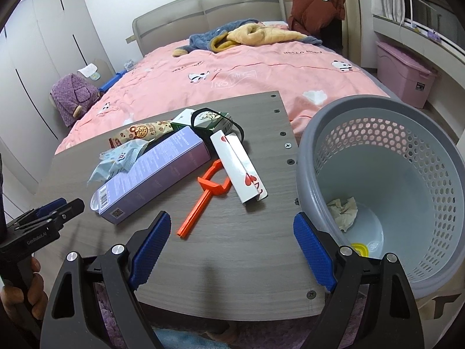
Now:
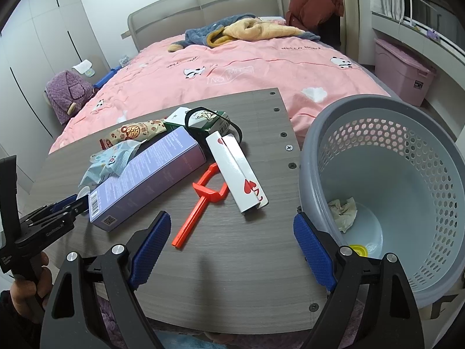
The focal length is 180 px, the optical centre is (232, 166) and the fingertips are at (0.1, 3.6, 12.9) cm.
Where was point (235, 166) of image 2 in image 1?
[237, 162]
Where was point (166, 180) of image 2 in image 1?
[173, 175]
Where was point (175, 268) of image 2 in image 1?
[179, 257]
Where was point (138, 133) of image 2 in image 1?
[146, 133]
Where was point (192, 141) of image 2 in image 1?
[197, 139]
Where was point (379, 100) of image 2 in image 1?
[377, 100]
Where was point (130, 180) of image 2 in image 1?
[139, 175]
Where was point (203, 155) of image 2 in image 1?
[207, 152]
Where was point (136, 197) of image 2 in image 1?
[144, 191]
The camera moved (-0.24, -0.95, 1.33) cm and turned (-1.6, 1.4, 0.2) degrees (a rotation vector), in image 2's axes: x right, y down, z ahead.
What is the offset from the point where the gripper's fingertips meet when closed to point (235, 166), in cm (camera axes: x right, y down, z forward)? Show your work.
Match in image 1: (237, 162)
Lens distortion: small
Without the rotation = (237, 162) rotated by (1.6, -1.4, -0.2) degrees = (233, 157)
Disparity in y = 157 - 166 = -9 px, too small to triangulate
Depth by eye ~ 16.1 cm
Right of the camera = (x - centre x) * depth / focal length = (235 - 232) * 16.1 / 180 = 0.3 cm
Down from the camera = (y - centre y) * depth / focal length = (166 - 166) * 16.1 / 180 = 0.0 cm
Offset = (right, down, depth) - fingertips = (0.3, 0.0, 16.1) - (0.1, 3.6, 12.9) = (0.2, -3.6, 3.2) cm
Between the fingers? no
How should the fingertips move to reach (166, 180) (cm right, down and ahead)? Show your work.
Match in image 1: (173, 175)
Lens distortion: small
Without the rotation = (173, 175) rotated by (1.6, -1.4, -0.2) degrees = (168, 170)
Disparity in y = 170 - 180 = -10 px
Pixels from centre = 170 - 166 = 4 px
Depth = (focal length * move down - pixels from centre * move ahead) / disparity = (180 * (-0.95) - 4 * 1.33) / (-10) = (-171 - 5.32) / (-10) = -176.32 / (-10) = 17.6 cm
Right of the camera ~ -6.8 cm
Down from the camera ~ 1.5 cm
Offset = (right, down, depth) - fingertips = (-6.8, 1.5, 17.6) - (0.1, 3.6, 12.9) = (-6.9, -2.1, 4.7) cm
Between the fingers? no
